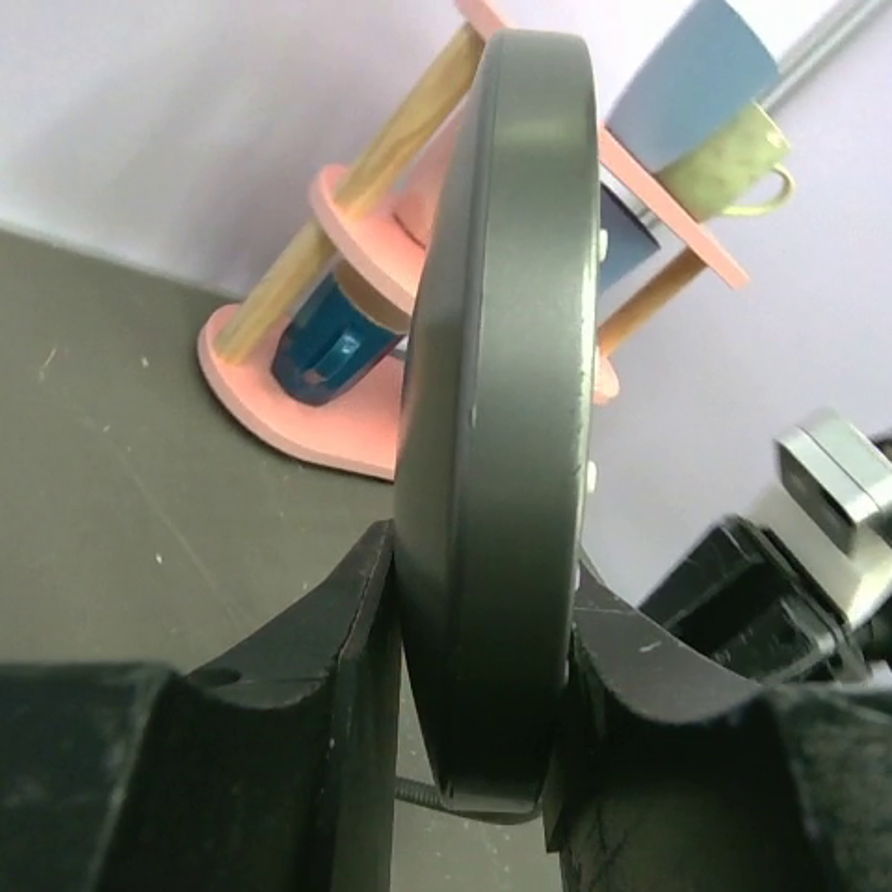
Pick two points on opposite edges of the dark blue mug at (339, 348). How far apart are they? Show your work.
Actual size ≈ 7.6 cm
Opposite edges: (297, 311), (367, 372)
Size in pixels = √((367 - 297)² + (372 - 311)²) = 93 px
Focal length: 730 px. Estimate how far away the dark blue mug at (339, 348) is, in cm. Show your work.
Depth = focal length · actual size / size in pixels = 730 · 7.6 / 93 = 59.7 cm
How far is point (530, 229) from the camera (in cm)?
8.1
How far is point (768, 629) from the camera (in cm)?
26.8
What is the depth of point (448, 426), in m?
0.083
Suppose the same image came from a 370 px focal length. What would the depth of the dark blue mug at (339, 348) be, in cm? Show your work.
Depth = focal length · actual size / size in pixels = 370 · 7.6 / 93 = 30.2 cm
